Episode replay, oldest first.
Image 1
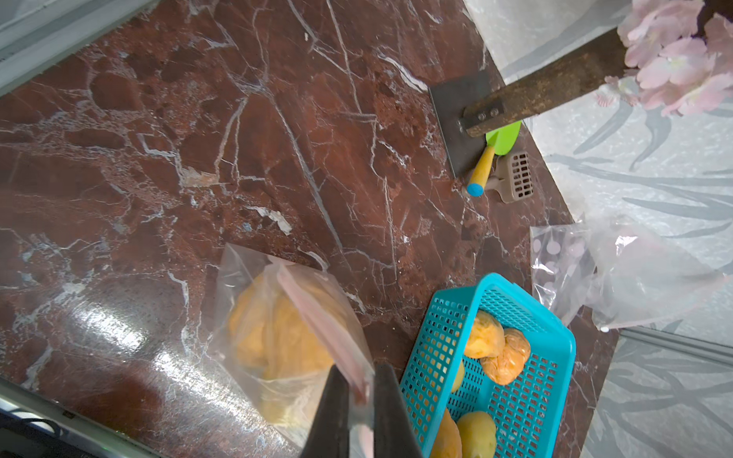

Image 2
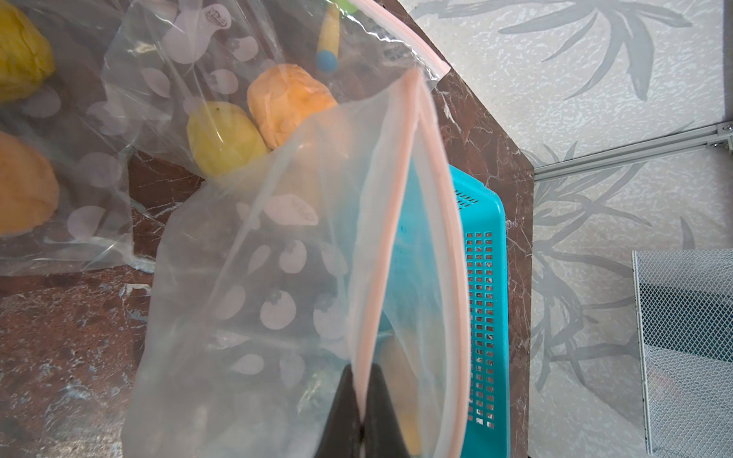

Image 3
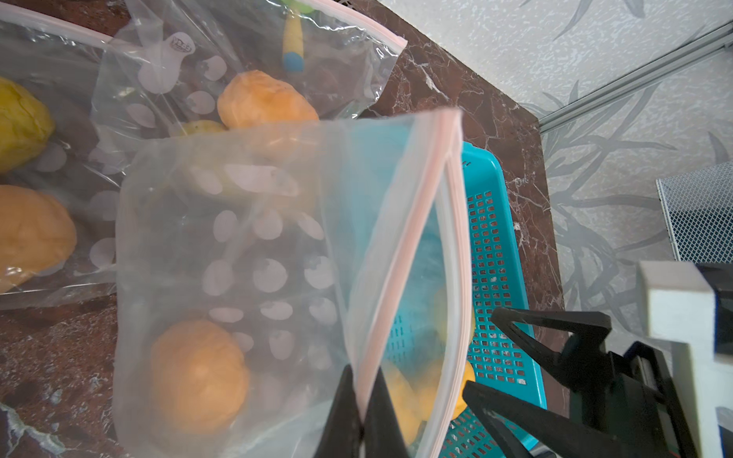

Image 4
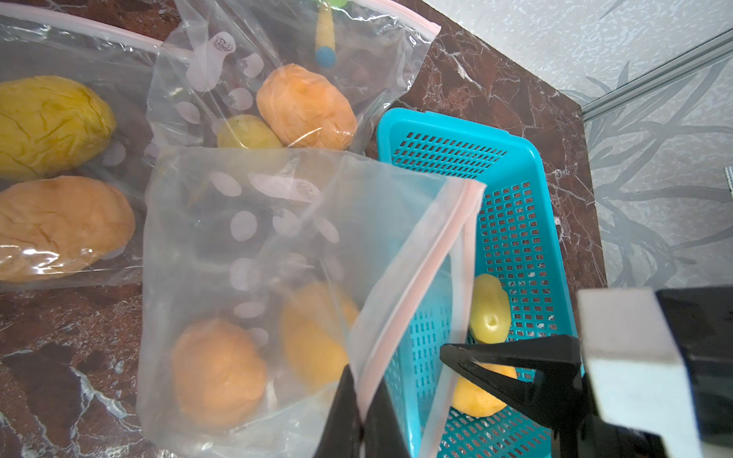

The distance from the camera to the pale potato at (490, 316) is 347 mm.
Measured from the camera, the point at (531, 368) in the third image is 347 mm away.
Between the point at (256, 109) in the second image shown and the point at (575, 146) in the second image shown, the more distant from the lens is the point at (575, 146) in the second image shown.
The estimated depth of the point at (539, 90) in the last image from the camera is 626 mm.
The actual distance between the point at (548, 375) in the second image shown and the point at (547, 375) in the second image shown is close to 3 mm.
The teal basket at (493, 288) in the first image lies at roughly 353 mm from the camera.
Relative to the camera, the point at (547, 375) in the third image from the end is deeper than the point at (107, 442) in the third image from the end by 497 mm.
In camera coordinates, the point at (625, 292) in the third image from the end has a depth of 628 mm.
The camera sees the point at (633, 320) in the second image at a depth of 606 mm.
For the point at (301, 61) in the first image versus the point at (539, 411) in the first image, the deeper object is the point at (539, 411) in the first image.
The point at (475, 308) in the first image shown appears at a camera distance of 316 mm.
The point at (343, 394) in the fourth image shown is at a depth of 78 mm.
